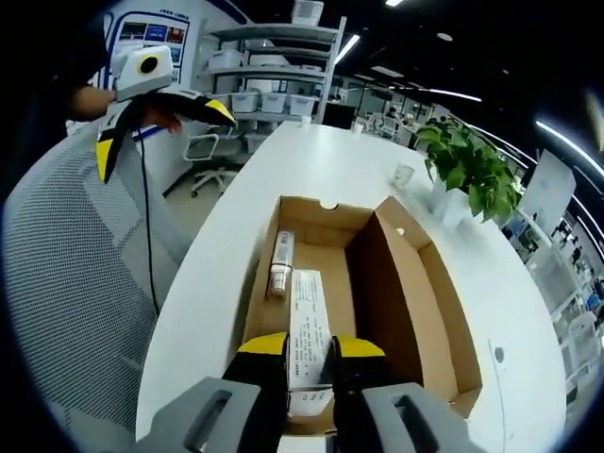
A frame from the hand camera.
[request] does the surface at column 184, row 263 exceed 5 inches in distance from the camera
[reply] yes
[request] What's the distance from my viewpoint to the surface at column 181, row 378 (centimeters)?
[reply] About 15.2 centimeters.
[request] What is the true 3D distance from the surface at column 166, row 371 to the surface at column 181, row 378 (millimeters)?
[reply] Close to 23 millimeters.
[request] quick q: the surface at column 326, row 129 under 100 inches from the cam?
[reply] yes
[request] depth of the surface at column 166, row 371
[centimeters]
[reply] About 15.1 centimeters from the camera.
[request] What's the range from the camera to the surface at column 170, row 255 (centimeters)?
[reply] Approximately 26.6 centimeters.
